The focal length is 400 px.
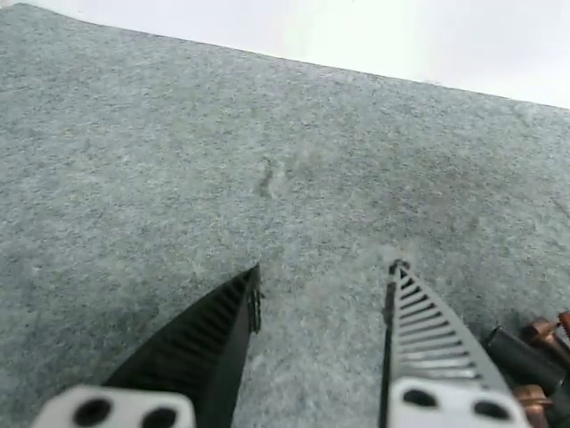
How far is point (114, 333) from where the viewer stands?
0.670ft

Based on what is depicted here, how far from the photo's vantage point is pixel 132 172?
290mm

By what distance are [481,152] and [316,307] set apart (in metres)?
0.213

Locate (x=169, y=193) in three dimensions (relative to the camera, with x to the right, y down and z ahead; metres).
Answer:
(-0.080, -0.015, 0.277)

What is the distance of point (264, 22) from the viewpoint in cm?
41.7

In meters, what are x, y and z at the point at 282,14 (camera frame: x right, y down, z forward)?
(-0.002, -0.202, 0.407)

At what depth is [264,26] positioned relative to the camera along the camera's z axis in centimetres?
42.0

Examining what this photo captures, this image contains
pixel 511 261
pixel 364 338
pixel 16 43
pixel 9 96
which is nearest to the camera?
pixel 364 338

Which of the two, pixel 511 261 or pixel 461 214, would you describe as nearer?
pixel 511 261

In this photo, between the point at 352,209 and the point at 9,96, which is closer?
the point at 352,209

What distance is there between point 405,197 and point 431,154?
0.209 feet

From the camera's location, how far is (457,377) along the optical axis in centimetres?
8.0

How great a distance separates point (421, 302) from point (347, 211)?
0.558ft

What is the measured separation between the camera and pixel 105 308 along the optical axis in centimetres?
21.3

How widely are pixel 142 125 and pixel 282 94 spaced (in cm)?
13.1

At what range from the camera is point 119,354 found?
19.7 cm

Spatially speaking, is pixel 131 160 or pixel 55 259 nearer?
pixel 55 259

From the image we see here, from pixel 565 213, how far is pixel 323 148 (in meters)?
0.183

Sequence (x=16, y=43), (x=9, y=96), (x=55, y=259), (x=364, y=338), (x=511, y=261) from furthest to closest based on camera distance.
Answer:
1. (x=16, y=43)
2. (x=9, y=96)
3. (x=511, y=261)
4. (x=55, y=259)
5. (x=364, y=338)

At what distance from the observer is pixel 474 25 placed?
0.373m

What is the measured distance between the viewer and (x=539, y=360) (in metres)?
0.193

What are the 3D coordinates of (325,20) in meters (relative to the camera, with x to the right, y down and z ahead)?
(0.040, -0.193, 0.401)

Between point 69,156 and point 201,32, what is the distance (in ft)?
0.726
